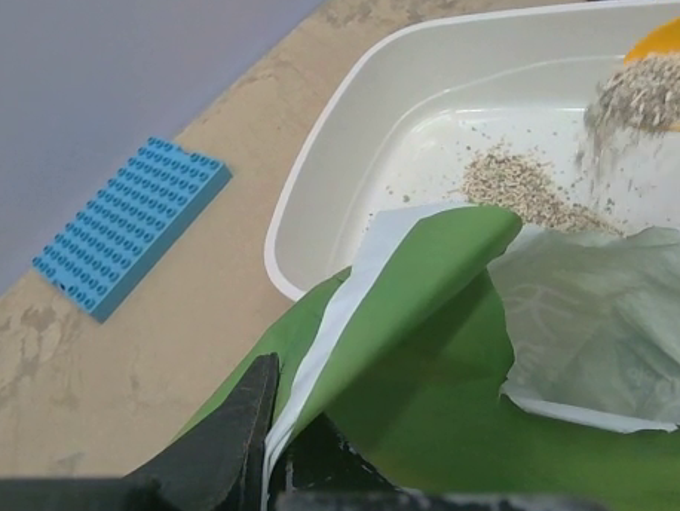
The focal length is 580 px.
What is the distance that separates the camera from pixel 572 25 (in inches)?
17.06

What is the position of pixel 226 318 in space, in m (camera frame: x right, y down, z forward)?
(-0.094, 0.052, 0.472)

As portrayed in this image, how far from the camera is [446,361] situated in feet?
0.453

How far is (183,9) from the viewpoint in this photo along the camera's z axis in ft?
2.066

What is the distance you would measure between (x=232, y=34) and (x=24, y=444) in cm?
49.0

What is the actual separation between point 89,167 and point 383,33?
354mm

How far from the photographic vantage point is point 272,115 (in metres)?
0.615

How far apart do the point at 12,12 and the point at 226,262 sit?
1.004ft

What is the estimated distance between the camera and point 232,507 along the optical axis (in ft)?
0.205

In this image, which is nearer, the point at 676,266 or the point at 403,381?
the point at 403,381

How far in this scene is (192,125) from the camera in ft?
2.159

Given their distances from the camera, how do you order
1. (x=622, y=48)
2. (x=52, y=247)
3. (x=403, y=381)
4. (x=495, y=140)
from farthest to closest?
1. (x=52, y=247)
2. (x=495, y=140)
3. (x=622, y=48)
4. (x=403, y=381)

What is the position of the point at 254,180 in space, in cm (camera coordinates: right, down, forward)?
(-8.3, -7.2, 56.2)

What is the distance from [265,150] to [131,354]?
23.8cm

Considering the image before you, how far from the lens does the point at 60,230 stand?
622mm

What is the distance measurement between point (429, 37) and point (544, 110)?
0.362 feet

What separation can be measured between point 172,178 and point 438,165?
0.264 metres

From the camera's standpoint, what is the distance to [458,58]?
487mm

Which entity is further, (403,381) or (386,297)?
(403,381)

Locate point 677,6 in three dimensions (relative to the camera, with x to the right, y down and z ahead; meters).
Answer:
(0.223, -0.164, 0.397)

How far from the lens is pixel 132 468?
0.416 metres

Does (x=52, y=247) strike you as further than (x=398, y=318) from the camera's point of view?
Yes

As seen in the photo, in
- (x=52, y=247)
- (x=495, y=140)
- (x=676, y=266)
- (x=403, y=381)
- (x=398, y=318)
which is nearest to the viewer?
(x=398, y=318)
